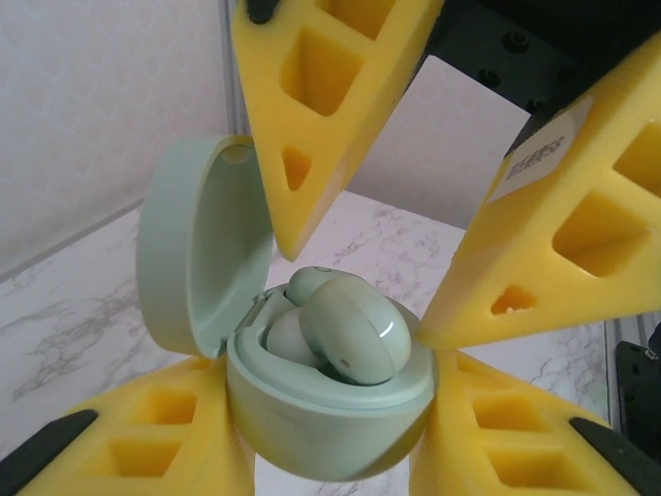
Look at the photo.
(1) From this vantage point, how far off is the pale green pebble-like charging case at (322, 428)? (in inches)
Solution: 2.2 inches
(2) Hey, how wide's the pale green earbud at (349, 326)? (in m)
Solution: 0.015 meters
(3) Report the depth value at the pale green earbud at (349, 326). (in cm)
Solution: 6.2 centimeters
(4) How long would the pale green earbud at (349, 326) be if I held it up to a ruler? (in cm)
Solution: 2.1 centimeters
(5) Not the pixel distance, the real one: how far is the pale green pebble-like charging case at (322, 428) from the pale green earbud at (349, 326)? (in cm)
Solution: 1.5 centimeters
